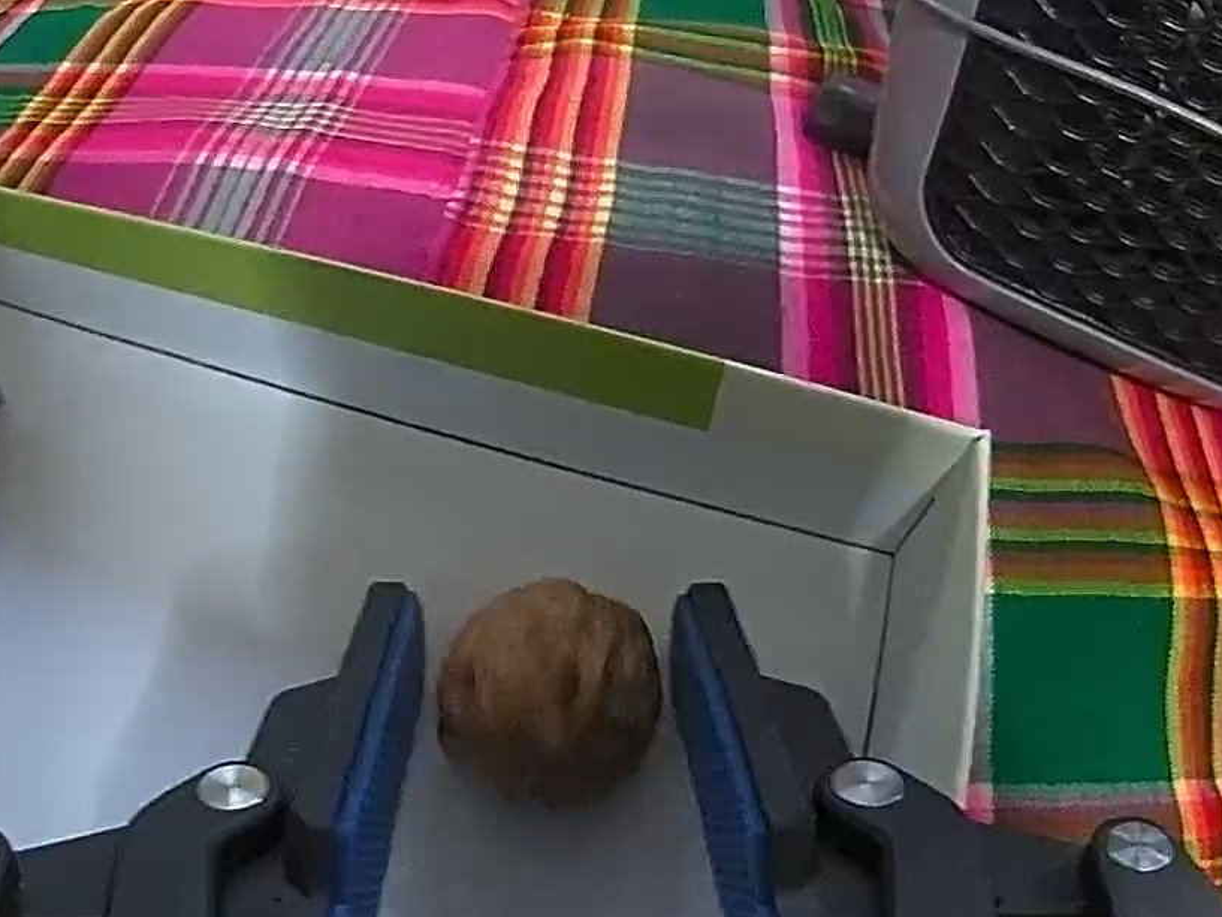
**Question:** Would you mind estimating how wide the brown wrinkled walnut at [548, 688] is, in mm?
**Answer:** About 28 mm.

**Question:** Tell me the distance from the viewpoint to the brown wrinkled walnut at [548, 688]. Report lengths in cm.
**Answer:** Around 10.2 cm.

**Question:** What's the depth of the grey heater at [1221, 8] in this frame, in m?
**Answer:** It's about 0.103 m away.

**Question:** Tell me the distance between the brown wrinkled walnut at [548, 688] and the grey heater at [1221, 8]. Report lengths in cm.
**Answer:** I get 13.8 cm.

